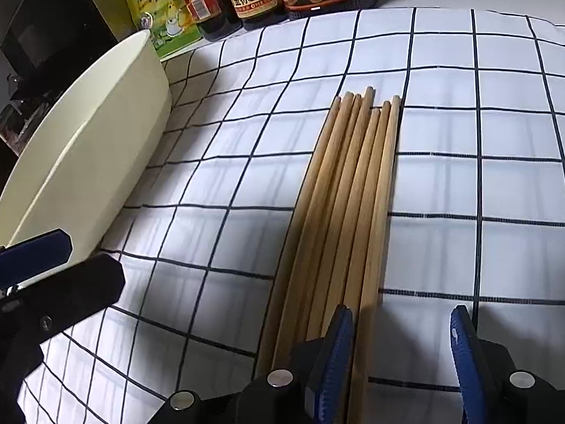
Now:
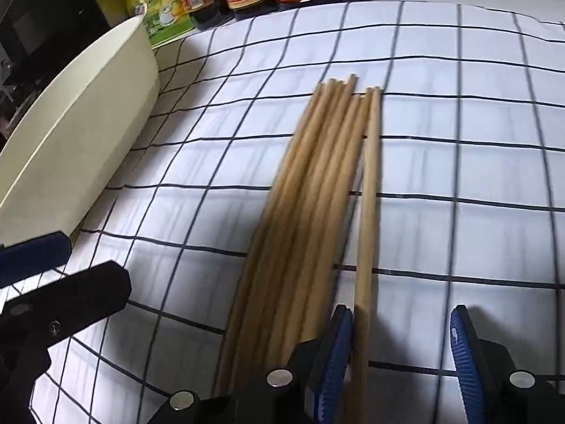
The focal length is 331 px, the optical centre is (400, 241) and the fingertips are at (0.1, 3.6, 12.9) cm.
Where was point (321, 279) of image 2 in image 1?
[351, 299]
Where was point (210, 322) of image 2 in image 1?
[240, 345]
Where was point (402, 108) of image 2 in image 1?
[422, 122]
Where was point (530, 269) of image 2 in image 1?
[553, 286]
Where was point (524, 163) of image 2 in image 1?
[545, 177]
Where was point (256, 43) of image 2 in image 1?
[268, 55]
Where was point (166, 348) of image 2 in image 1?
[196, 371]
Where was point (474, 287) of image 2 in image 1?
[500, 307]
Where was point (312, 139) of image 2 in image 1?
[334, 156]
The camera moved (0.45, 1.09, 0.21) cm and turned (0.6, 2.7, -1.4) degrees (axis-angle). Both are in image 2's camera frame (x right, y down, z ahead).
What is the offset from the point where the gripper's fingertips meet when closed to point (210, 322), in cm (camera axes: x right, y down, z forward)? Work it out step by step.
In image 1: (240, 345)
Lens distortion: significant, but it mostly cancels in the depth
Without the rotation = (240, 345) rotated by (-0.6, -2.7, 1.4) degrees = (217, 347)
Parallax in y = 347 − 322 = 25 px
Pixels from centre = 347 − 241 = 106 px
Depth = (focal length × move down − pixels from centre × move ahead) ÷ parallax = (331 × 1.09 − 106 × 0.21) ÷ 25 = (360.79 − 22.26) ÷ 25 = 338.53 ÷ 25 = 13.5 cm
Right of the camera ≈ -9.0 cm
Down from the camera ≈ 3.9 cm
Offset = (right, down, depth) − fingertips = (-9.0, 3.9, 13.5) − (0.1, 3.6, 12.9) = (-9.1, 0.3, 0.6) cm
Between the fingers? no
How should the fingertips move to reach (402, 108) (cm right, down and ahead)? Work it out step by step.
In image 1: (422, 122)
Lens distortion: too large to triangulate
Estimated depth ≈ 18.4 cm
Right of the camera ≈ 0.1 cm
Down from the camera ≈ -7.8 cm
Offset = (right, down, depth) − fingertips = (0.1, -7.8, 18.4) − (0.1, 3.6, 12.9) = (0.0, -11.4, 5.5) cm
Between the fingers? no
